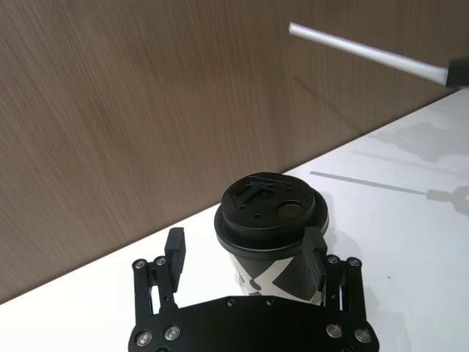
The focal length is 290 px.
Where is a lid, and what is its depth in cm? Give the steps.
Pixel: (262, 215)
Edges: (215, 216), (327, 216)
Size in pixels = 327 - 215 = 112 px
Real size ≈ 8.5 cm
Distance = focal length · real size / size in pixels = 290 · 8.5 / 112 = 22.0 cm
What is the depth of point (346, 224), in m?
0.33
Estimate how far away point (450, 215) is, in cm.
31.1
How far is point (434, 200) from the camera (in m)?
0.34
